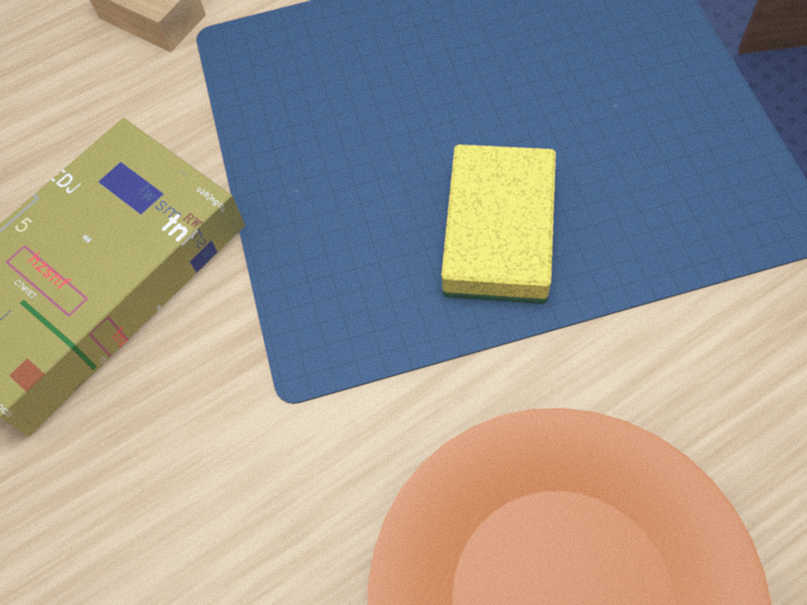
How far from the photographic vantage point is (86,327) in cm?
48.0

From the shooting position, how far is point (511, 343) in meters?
0.501

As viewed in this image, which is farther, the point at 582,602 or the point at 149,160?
the point at 149,160

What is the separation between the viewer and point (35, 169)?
58.1 centimetres

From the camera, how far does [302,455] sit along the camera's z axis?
1.569 ft

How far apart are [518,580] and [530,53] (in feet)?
1.170

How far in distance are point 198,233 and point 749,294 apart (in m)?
0.330

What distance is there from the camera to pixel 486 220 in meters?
0.507

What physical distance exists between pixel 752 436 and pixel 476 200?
0.672ft

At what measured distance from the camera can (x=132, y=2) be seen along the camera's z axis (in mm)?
606

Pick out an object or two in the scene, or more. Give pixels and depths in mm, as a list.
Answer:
- sponge (500, 224): 505 mm

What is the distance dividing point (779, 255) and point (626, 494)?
0.593 ft

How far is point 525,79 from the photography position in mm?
587

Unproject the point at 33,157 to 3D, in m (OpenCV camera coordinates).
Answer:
(-0.254, -0.100, 0.586)

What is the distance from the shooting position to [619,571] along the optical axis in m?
0.436

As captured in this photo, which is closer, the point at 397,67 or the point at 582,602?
the point at 582,602

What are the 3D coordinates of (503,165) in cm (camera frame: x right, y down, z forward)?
(6.2, -8.4, 52.4)
